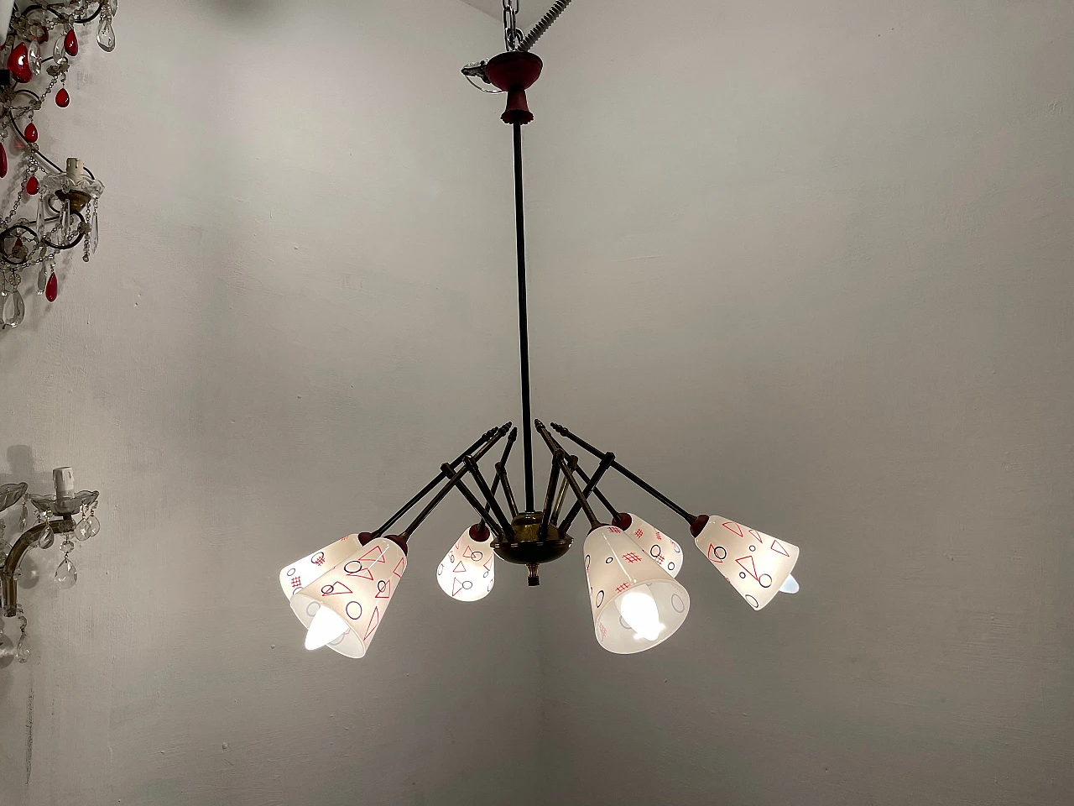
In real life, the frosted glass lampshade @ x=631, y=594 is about 5.1 inches long.
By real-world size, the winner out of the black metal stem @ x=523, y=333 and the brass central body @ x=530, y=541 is the black metal stem.
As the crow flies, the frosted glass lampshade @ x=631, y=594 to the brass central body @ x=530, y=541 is 7.4 inches.
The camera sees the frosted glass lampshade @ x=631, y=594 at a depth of 35.7 inches.
